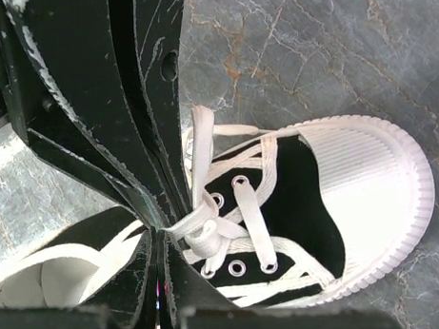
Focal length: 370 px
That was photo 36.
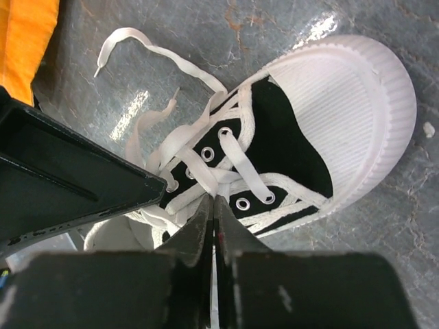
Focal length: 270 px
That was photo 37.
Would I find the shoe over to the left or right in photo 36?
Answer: Right
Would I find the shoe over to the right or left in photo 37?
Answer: Right
